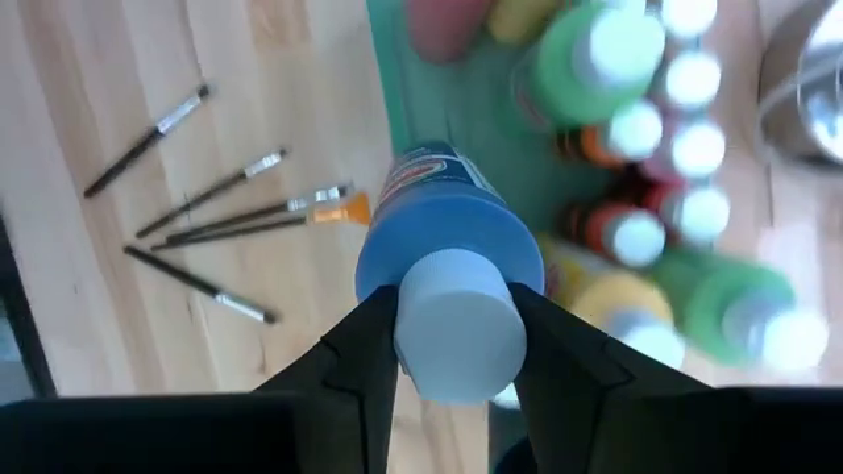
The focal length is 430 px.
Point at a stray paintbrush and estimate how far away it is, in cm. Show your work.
Position in the image: (167, 123)
Edge pixels: (84, 196), (208, 87)
Apparent size = √((208 - 84)² + (196 - 87)²) = 165 px
Actual size ≈ 13.3 cm
Distance = focal length × actual size / apparent size = 430 × 13.3 / 165 = 34.7 cm
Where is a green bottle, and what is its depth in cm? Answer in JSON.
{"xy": [742, 320], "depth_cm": 17.6}
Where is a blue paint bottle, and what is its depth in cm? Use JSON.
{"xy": [449, 248], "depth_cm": 10.8}
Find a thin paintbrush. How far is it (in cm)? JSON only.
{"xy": [270, 159], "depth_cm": 32.9}
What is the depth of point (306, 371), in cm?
6.3
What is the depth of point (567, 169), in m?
0.322
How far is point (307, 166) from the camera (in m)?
0.329
